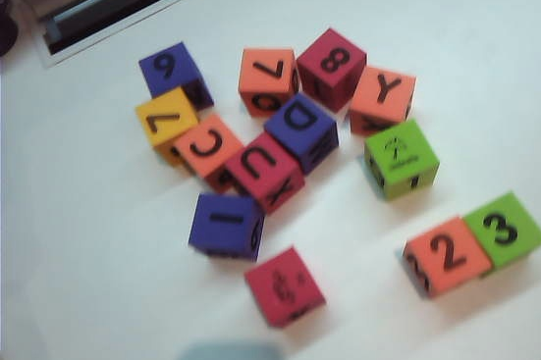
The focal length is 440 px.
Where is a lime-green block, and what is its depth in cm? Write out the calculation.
Position in the image: (503, 226)
Edges: (490, 202), (522, 256)
Size in pixels = sqrt((522 - 490)**2 + (256 - 202)**2) = 63 px
Physical size ~ 5.0 cm
Depth = focal length * physical size / size in pixels = 440 * 5.0 / 63 = 34.9 cm
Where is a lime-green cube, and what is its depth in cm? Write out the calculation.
Position in the image: (400, 157)
Edges: (386, 129), (416, 188)
Size in pixels = sqrt((416 - 386)**2 + (188 - 129)**2) = 66 px
Physical size ~ 6.3 cm
Depth = focal length * physical size / size in pixels = 440 * 6.3 / 66 = 42.0 cm
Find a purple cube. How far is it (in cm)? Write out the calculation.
Position in the image: (304, 129)
Edges: (281, 107), (327, 155)
Size in pixels = sqrt((327 - 281)**2 + (155 - 107)**2) = 66 px
Physical size ~ 6.6 cm
Depth = focal length * physical size / size in pixels = 440 * 6.6 / 66 = 44.0 cm
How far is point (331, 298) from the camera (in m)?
0.415
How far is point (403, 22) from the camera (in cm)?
50.0
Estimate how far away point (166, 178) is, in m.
0.472
